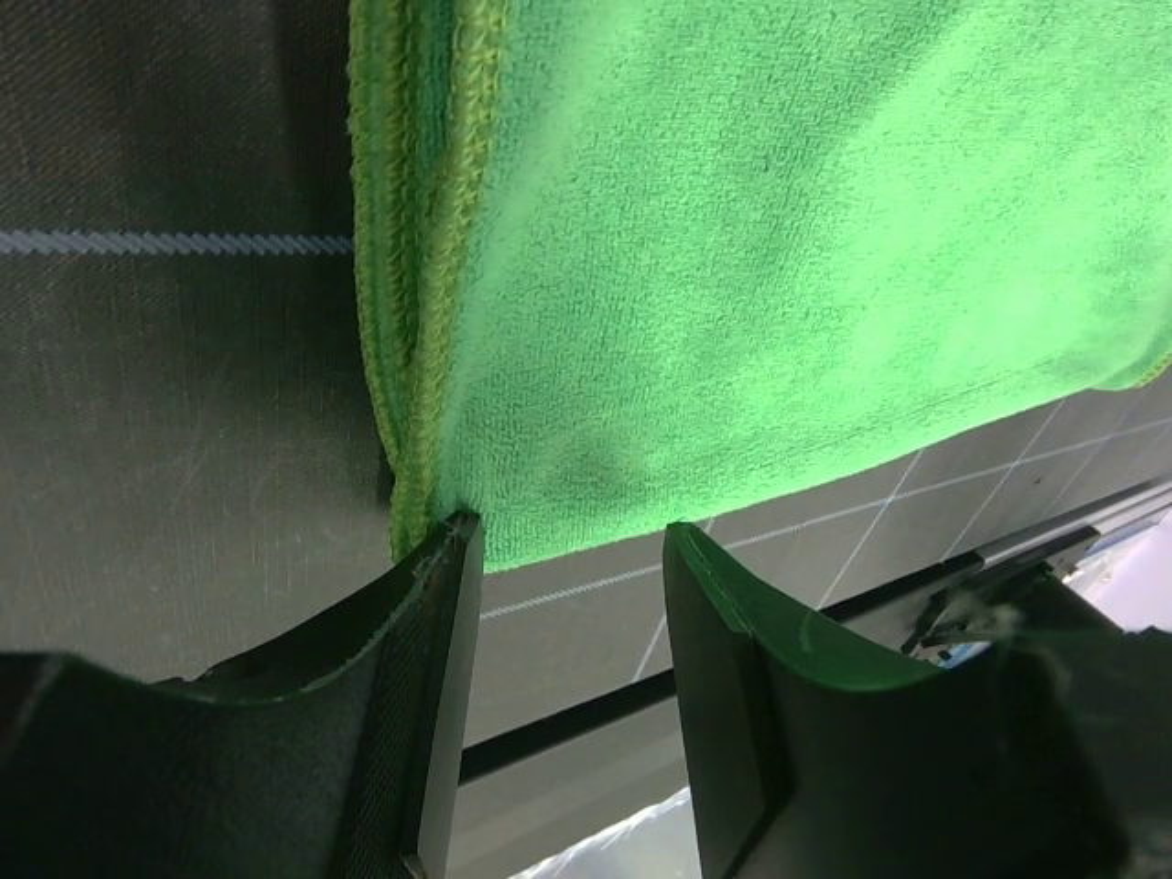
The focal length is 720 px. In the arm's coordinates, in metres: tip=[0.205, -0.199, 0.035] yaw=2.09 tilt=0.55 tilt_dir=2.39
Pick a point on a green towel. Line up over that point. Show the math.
Green towel: at (702, 257)
Going straight down, the gripper lands at: (546, 499)
Error right in the picture ≈ 0.035 m
Error up in the picture ≈ 0.049 m
Picture right, in the arm's axes = (cos(yaw), sin(yaw)) = (cos(2.09), sin(2.09)) = (-0.496, 0.868)
Picture up, in the arm's axes = (-sin(yaw), cos(yaw)) = (-0.868, -0.496)
Move = error right * picture right + error up * picture up = 0.035 * (-0.496, 0.868) + 0.049 * (-0.868, -0.496) = (-0.060, 0.006) m
New position = tip + move = (0.205, -0.199) + (-0.060, 0.006) = (0.145, -0.193) m
Distance to move = sqrt((-0.060)^2 + 0.006^2) = 0.060 m
Lined up already (within 0.02 m)? 0.060 >= 0.02, so no
